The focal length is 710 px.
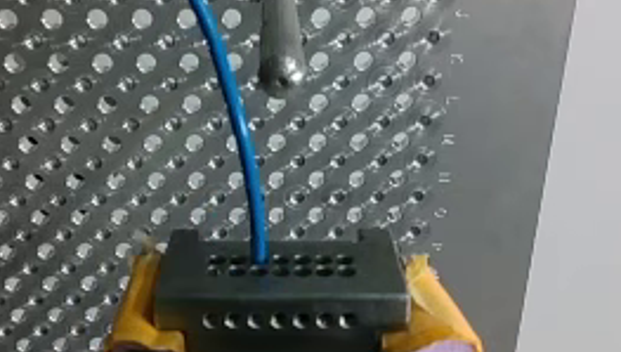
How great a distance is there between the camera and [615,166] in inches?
14.43

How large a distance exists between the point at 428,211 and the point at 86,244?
0.177 m

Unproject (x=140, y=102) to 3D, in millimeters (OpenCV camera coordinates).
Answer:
(-80, -35, 332)

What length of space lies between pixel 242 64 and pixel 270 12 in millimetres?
111

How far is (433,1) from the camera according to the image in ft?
1.048

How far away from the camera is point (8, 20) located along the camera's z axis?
0.314m

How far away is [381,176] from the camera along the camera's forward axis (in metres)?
0.354

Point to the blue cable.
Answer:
(220, 64)

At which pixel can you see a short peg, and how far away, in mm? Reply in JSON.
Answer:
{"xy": [279, 29], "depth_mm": 196}

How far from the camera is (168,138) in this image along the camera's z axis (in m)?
0.340

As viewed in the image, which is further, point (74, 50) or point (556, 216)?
point (556, 216)

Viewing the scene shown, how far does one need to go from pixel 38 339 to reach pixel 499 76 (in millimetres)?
278

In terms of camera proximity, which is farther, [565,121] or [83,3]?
[565,121]

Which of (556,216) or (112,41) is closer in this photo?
(112,41)

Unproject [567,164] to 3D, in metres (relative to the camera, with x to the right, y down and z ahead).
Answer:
(0.128, -0.006, 0.363)

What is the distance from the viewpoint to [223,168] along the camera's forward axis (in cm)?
34.8

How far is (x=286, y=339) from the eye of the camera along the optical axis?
116mm

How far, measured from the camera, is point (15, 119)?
1.087ft

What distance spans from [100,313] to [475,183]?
0.694 feet
